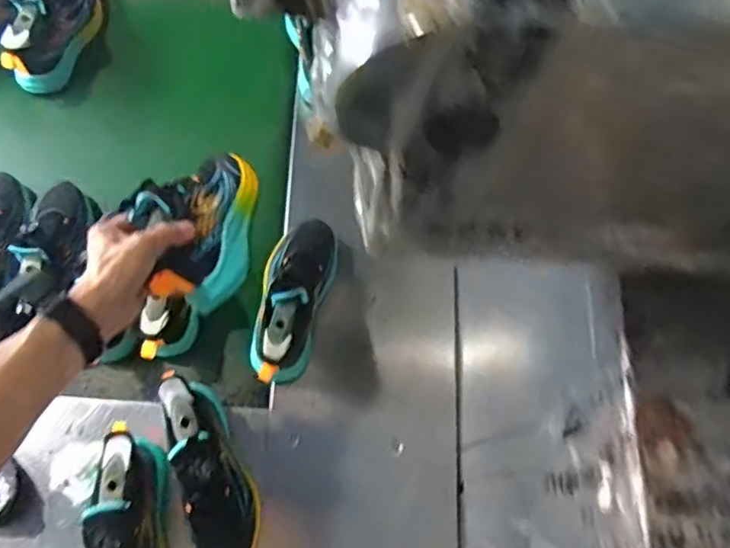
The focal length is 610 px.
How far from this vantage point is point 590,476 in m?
0.42

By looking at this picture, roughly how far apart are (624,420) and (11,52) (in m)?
0.88

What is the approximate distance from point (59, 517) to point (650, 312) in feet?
2.17

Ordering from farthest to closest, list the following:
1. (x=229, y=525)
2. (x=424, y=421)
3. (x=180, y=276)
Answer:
(x=424, y=421), (x=229, y=525), (x=180, y=276)

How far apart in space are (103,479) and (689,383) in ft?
1.79

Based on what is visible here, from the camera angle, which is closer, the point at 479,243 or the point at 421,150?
the point at 421,150

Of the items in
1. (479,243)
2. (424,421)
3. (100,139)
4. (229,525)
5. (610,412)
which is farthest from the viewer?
(100,139)

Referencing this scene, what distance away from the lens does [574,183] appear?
1.080 feet

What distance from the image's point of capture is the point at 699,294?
438mm

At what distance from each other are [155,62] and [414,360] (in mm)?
619

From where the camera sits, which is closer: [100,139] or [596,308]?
[596,308]

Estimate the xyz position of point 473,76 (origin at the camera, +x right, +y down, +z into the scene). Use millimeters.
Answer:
(39, -72, 231)

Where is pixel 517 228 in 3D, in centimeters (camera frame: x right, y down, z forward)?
(8.3, -2.5, 34.9)

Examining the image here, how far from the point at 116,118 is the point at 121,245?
51.4cm

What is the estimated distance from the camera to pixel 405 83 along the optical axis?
23.2 centimetres

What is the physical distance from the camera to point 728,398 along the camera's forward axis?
15.75 inches

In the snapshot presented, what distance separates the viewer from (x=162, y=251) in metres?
0.54

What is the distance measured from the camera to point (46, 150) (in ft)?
2.95

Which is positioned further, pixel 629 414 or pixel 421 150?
pixel 629 414

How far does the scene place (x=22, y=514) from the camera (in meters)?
0.67

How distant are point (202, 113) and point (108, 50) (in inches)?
6.89

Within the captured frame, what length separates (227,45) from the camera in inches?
37.43

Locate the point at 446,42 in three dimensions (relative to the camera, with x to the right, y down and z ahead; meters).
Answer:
(0.027, -0.078, 0.212)
